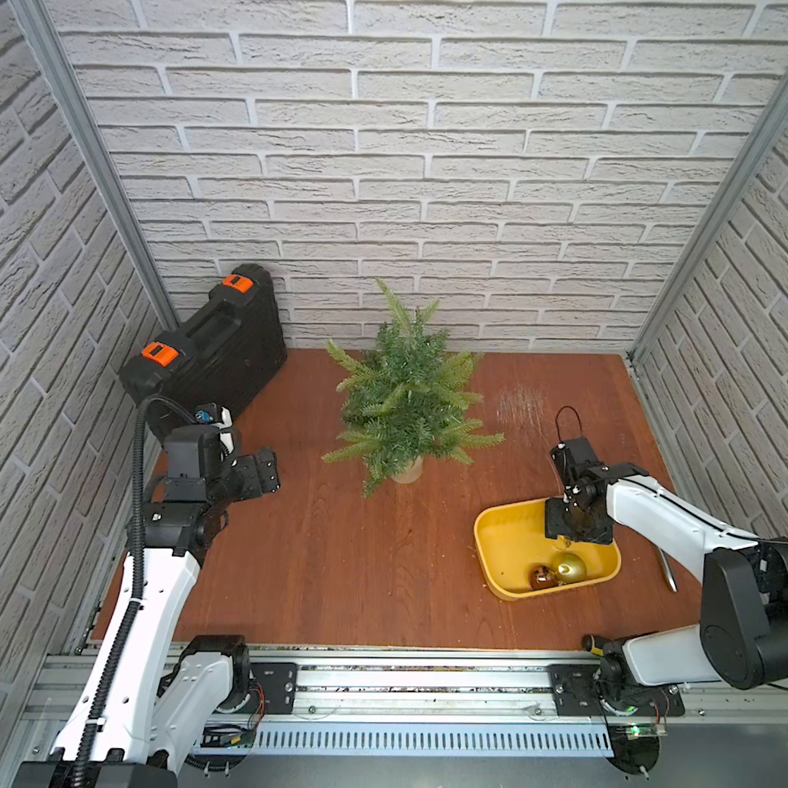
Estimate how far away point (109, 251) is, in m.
0.945
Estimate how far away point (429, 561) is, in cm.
89.3
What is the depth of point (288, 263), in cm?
107.8
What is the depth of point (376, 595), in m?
0.853
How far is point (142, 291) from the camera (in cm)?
107.2
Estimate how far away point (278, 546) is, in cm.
90.9
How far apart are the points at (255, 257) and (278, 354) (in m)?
0.225
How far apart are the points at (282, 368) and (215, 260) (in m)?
0.289
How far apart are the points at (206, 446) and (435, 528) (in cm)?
51.1
